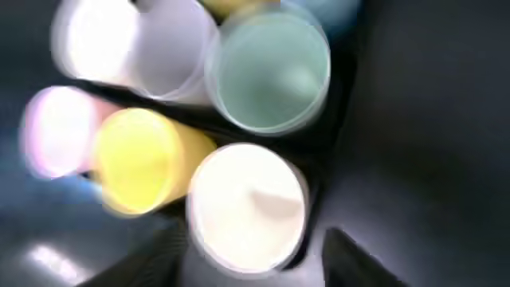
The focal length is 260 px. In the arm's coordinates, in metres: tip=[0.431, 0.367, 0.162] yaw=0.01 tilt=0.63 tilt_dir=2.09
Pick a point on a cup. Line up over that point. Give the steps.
Cup: pixel (151, 151)
Spot straight below the gripper: (289, 209)
Error right in the image ≈ -0.099 m
Error up in the image ≈ 0.033 m
Image right, in the arm's axes = (cos(yaw), sin(yaw)) = (cos(0.01), sin(0.01)) = (1.000, 0.010)
Image up, in the arm's axes = (-sin(yaw), cos(yaw)) = (-0.010, 1.000)
Move = error right · image right + error up · image up = -0.099 · (1.000, 0.010) + 0.033 · (-0.010, 1.000) = (-0.099, 0.032) m
Goal = tip + move = (0.431, 0.367) + (-0.099, 0.032) = (0.332, 0.399) m
Distance to move = √((-0.099)² + 0.032²) = 0.104 m
Already lined up (within 0.02 m)? 0.104 ≥ 0.02, so no
